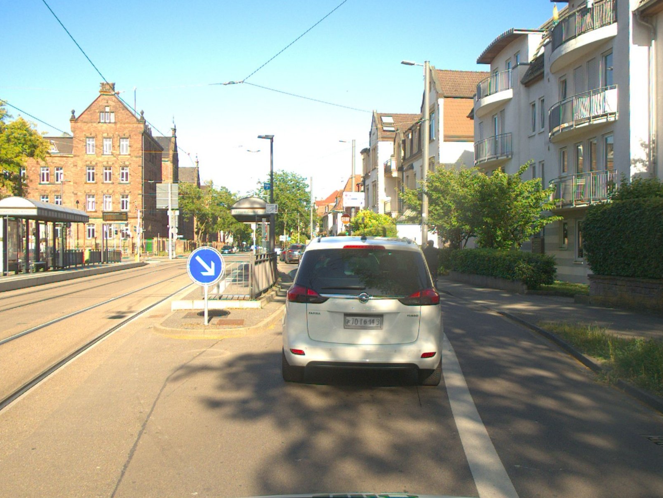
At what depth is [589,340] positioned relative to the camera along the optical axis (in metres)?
10.2

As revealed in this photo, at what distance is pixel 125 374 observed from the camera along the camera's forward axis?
806cm

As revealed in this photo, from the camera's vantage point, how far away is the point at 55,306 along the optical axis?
17.2 meters

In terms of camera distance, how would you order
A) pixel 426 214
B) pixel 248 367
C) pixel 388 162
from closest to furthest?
pixel 248 367 → pixel 426 214 → pixel 388 162

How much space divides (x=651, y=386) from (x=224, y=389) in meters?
4.63

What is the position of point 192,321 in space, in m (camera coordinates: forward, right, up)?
(12.03, -2.50, -1.24)

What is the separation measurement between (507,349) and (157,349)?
5.27 metres

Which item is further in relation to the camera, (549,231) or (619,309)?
(549,231)

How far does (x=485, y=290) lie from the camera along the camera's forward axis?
72.2ft

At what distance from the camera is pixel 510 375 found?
27.2 ft

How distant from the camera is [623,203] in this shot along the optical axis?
14.8m

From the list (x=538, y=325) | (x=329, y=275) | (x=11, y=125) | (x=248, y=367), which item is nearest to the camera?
(x=329, y=275)

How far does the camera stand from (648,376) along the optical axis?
7489 millimetres

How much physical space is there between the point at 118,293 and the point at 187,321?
10.5m

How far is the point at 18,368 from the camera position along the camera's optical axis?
27.9ft

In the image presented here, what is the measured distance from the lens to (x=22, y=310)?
53.3 feet

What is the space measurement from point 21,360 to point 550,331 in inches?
339

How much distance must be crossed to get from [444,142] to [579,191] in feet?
71.2

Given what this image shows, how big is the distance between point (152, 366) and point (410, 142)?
52.0 metres

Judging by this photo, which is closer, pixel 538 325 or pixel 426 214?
pixel 538 325

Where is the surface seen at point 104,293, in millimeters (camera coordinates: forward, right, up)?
(21544, -7317, -1365)

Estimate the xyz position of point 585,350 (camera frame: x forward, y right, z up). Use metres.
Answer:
(9.73, 3.68, -1.41)
